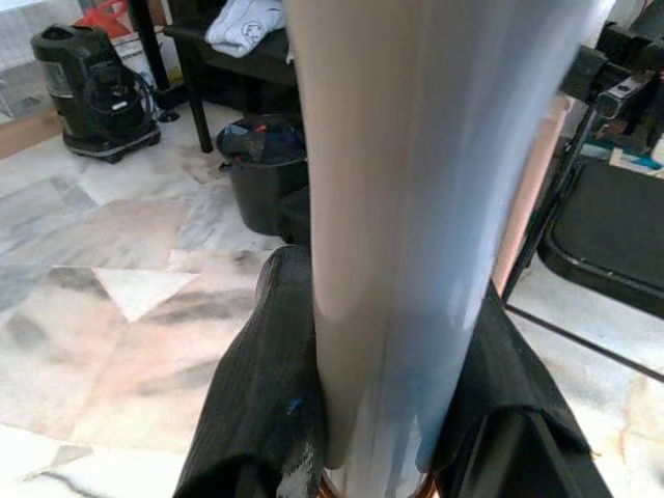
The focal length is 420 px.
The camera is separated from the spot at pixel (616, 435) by 82.8 cm.
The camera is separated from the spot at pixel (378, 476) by 6.9 cm.
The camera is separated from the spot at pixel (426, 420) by 6.1 cm.
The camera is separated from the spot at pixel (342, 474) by 7.1 cm.
